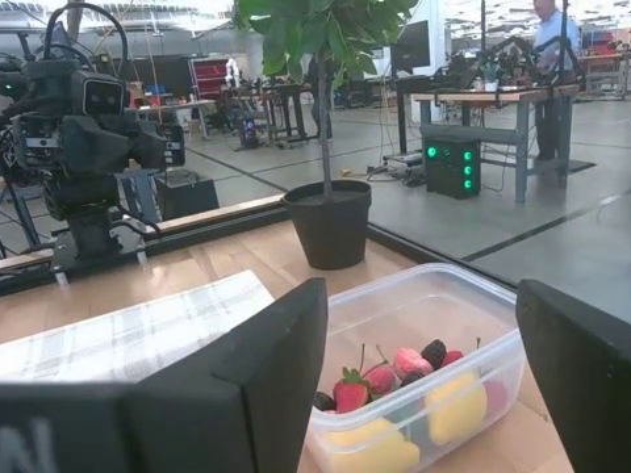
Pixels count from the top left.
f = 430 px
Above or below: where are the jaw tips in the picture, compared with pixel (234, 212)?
Below
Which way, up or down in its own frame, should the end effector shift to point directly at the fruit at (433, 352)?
down
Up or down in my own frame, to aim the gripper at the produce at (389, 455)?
down
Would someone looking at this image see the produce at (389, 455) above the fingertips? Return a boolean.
False
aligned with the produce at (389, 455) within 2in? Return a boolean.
False
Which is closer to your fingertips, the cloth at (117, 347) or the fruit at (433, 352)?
fruit
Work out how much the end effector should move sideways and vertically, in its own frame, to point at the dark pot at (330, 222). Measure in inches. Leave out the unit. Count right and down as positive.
-2.8, 4.8
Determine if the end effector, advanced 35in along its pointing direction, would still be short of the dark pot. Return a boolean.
False
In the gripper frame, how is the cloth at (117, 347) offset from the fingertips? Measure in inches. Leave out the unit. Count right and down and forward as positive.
-10.4, 7.5, 9.9
